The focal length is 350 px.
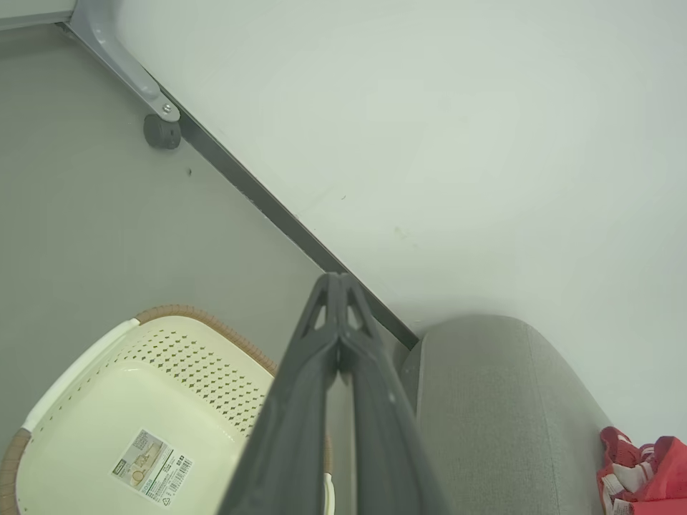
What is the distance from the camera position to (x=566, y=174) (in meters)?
0.578

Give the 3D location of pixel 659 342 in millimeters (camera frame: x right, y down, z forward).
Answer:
(687, 185, 735)

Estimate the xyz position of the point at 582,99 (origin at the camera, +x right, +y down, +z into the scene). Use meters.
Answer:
(0.348, -0.232, 0.511)

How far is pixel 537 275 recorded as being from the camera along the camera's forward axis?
70.3cm

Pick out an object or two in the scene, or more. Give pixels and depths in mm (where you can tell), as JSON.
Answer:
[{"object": "printed label", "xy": [153, 466], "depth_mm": 404}, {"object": "white handle", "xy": [74, 371]}, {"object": "basket", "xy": [188, 365], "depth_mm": 444}]

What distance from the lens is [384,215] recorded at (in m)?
0.695

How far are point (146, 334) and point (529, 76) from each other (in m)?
0.618

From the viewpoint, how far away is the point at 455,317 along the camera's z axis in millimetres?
818

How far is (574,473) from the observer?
1.621 ft

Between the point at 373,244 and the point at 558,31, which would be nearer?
the point at 558,31

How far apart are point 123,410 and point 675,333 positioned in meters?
1.021

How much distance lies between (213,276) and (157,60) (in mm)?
393

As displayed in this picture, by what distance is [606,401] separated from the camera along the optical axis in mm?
880

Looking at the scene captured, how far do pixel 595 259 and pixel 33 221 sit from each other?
90.9cm

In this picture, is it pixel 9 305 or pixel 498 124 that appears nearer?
pixel 9 305

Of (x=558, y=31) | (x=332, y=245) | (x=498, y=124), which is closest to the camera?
(x=558, y=31)

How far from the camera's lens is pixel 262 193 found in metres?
0.718

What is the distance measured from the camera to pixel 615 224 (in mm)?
609
